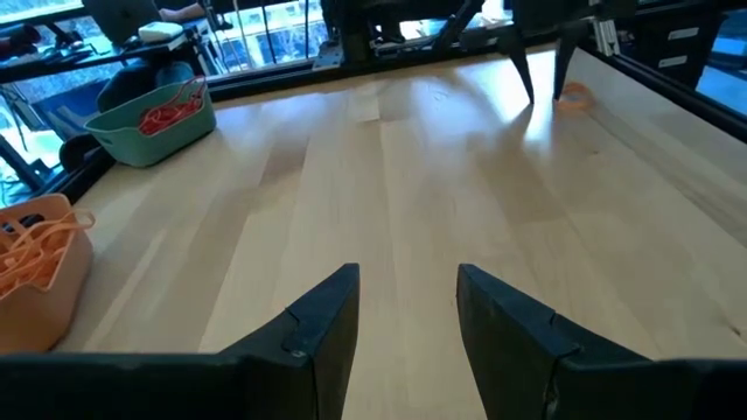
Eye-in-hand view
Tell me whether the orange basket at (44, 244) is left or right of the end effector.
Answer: left
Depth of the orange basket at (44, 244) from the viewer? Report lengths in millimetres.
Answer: 321
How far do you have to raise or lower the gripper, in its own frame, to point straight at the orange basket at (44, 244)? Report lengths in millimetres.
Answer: down 79
